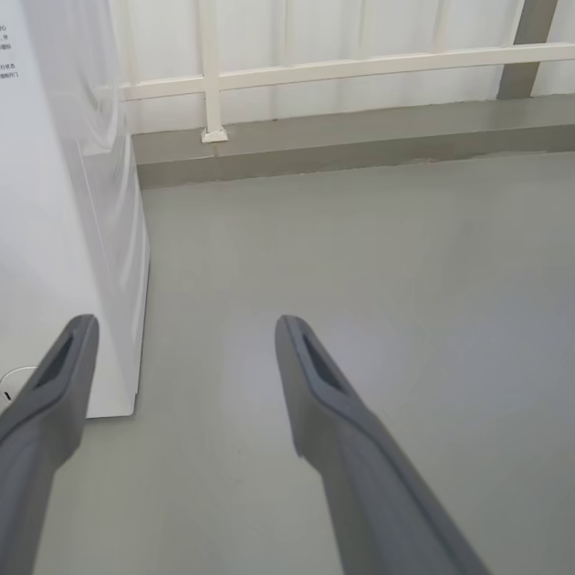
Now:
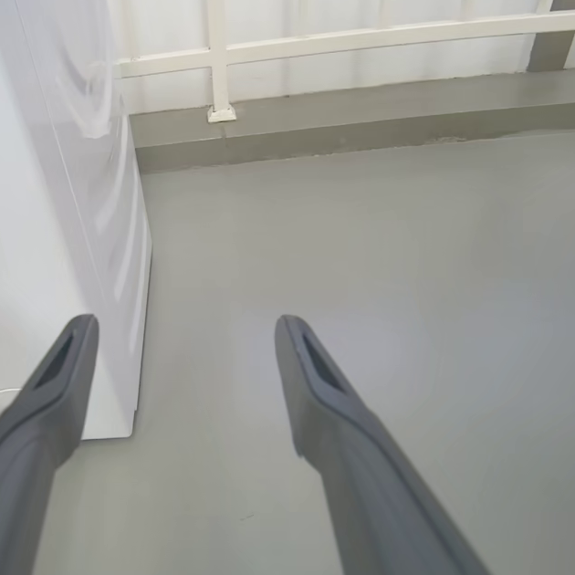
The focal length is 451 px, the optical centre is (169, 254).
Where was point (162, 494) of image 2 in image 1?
[159, 465]
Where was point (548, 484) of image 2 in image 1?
[500, 455]
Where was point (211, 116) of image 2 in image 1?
[204, 137]
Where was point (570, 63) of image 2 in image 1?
[536, 91]
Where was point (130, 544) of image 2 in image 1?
[131, 507]
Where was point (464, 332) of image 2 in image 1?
[430, 328]
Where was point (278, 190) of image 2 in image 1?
[267, 204]
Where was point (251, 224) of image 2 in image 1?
[241, 234]
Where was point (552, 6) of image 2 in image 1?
[515, 40]
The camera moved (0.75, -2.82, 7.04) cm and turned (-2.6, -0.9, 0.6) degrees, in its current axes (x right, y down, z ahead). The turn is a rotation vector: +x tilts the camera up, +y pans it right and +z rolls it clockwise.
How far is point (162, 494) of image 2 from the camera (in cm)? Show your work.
In image 1: (159, 465)
Lens distortion: small
Corrected for the turn = (159, 465) rotated by (2.6, 0.9, -0.6) degrees = (168, 441)
Parallax in y = 441 - 494 = -53 px
Pixels from centre = 441 - 254 = 187 px
Depth = (focal length * move down - pixels from centre * move ahead) / parallax = (451 * (-2.82) - 187 * 7.04) / (-53) = (-1271.82 - 1316.48) / (-53) = -2588.3 / (-53) = 48.8 cm
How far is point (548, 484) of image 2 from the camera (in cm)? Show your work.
In image 1: (500, 455)
Lens distortion: too large to triangulate
Estimated depth: about 43.3 cm
